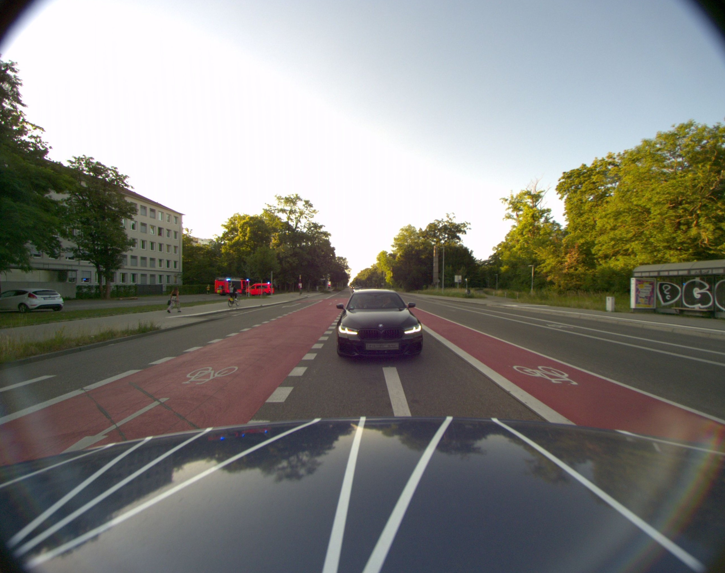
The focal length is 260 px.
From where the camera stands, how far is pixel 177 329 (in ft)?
34.5

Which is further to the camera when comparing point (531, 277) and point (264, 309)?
point (531, 277)

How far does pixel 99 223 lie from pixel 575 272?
53673mm

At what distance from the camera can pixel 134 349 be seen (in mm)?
7425

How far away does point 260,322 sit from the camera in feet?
40.5

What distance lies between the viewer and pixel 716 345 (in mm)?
7954

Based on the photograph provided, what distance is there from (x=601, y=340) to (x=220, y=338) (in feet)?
41.5

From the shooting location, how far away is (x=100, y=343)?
24.8 feet

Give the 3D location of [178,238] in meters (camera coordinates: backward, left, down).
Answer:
(-56.24, 40.31, -10.43)

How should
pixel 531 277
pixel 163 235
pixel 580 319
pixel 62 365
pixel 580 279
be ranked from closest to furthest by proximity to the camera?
1. pixel 62 365
2. pixel 580 319
3. pixel 580 279
4. pixel 531 277
5. pixel 163 235

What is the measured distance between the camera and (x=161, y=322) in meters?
12.0

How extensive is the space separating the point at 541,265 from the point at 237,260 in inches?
2297

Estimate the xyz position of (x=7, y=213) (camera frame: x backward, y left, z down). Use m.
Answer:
(-14.19, 19.56, -4.03)

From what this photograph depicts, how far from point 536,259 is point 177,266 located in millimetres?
67774

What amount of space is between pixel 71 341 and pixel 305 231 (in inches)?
2090

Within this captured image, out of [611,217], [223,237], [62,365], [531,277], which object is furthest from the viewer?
[223,237]

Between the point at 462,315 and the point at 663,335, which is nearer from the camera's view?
the point at 663,335

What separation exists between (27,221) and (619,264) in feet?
139

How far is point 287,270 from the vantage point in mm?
53452

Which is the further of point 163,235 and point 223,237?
point 223,237

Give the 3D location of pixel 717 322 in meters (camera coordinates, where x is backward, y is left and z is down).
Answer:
(-12.29, -17.16, 1.76)

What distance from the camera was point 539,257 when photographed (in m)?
31.5

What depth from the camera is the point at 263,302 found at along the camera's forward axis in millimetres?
25024
